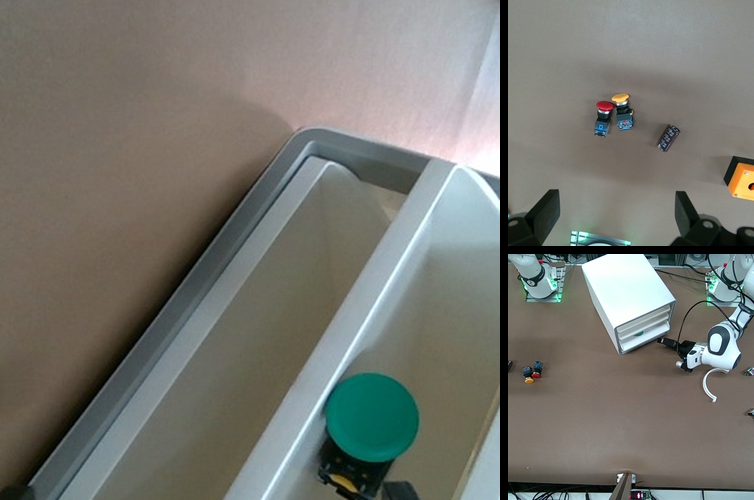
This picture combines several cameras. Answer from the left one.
Q1. Would you mind estimating how wide the button at (370, 420) is?
[A] 0.032 meters
[B] 0.015 meters
A1. A

Q2. What distance separates the button at (370, 420) from the camera?
[A] 0.480 meters
[B] 0.224 meters
A2. B

